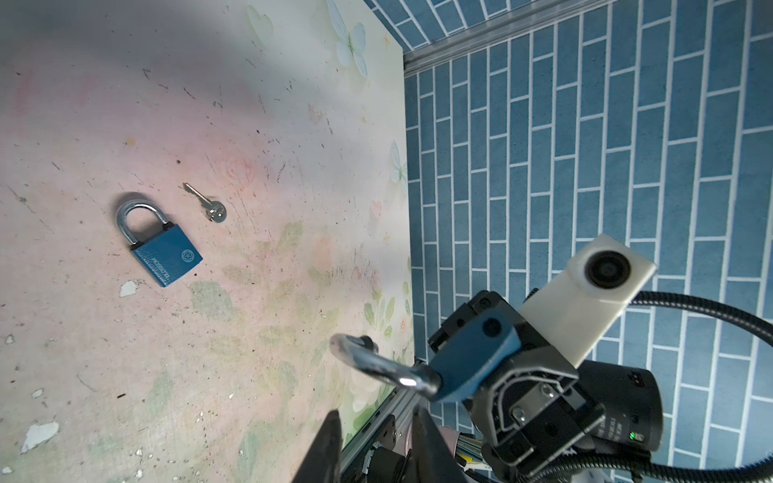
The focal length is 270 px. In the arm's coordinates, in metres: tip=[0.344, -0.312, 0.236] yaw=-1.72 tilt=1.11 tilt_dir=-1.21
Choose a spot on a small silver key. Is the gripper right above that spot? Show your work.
Small silver key: at (215, 208)
Going straight down, the gripper lands at: (114, 336)
Offset right in the image ≈ 0.072 m
Offset up in the image ≈ 0.098 m
Image right, in the arm's axes = (cos(yaw), sin(yaw)) = (cos(-1.72), sin(-1.72)) = (-0.149, -0.989)
Image up, in the arm's axes = (-sin(yaw), cos(yaw)) = (0.989, -0.149)
Move = offset right * image right + offset up * image up = 0.072 * (-0.149, -0.989) + 0.098 * (0.989, -0.149) = (0.086, -0.086) m
New position = tip + move = (0.344, -0.312) + (0.086, -0.086) = (0.430, -0.398) m
Distance to move = sqrt(0.086^2 + (-0.086)^2) = 0.122 m
Lined up (within 0.02 m)? 0.122 >= 0.02, so no
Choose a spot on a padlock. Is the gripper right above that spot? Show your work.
Padlock: at (167, 254)
Going straight down, the gripper lands at: (114, 336)
Offset right in the image ≈ 0.029 m
Offset up in the image ≈ 0.057 m
Image right, in the arm's axes = (cos(yaw), sin(yaw)) = (cos(-1.72), sin(-1.72)) = (-0.149, -0.989)
Image up, in the arm's axes = (-sin(yaw), cos(yaw)) = (0.989, -0.149)
Move = offset right * image right + offset up * image up = 0.029 * (-0.149, -0.989) + 0.057 * (0.989, -0.149) = (0.052, -0.037) m
New position = tip + move = (0.344, -0.312) + (0.052, -0.037) = (0.396, -0.349) m
Distance to move = sqrt(0.052^2 + (-0.037)^2) = 0.064 m
Lined up (within 0.02 m)? 0.064 >= 0.02, so no
